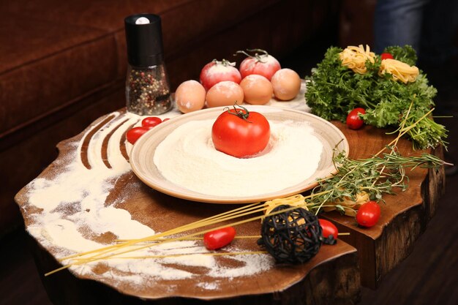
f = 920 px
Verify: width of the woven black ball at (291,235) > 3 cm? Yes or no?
Yes.
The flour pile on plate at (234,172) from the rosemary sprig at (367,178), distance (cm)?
Estimated: 17.0 cm.
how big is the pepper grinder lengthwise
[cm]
About 15.9 cm, I think.
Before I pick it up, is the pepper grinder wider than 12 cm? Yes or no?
No.
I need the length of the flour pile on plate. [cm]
Roughly 22.1 cm at its longest.
